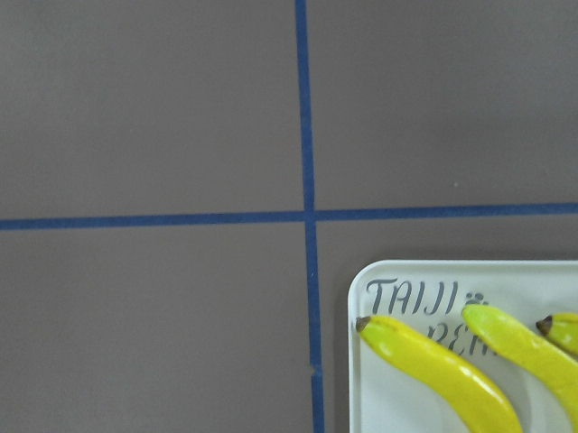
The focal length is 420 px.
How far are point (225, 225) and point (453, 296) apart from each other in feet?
0.682

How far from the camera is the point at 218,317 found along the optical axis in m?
0.367

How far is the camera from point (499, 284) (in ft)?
1.191

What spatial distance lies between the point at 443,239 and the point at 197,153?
0.751 feet

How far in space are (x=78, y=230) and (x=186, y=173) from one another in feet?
0.356

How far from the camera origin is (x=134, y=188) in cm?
37.2

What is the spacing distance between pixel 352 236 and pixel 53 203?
266mm

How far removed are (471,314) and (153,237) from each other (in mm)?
278

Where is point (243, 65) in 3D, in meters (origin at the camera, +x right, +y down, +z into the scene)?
(-0.041, -0.137, 0.374)

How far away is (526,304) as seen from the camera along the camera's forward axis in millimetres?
363

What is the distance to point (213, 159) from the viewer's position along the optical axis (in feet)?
1.218

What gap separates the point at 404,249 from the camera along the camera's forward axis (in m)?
0.366

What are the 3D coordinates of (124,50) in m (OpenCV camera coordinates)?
(-0.148, -0.151, 0.376)

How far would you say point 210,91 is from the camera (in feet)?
1.225

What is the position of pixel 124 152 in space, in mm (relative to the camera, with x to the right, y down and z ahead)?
(-147, -59, 373)

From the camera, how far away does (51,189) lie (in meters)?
0.373

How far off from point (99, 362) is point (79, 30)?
29.8cm

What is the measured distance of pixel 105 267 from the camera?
370mm
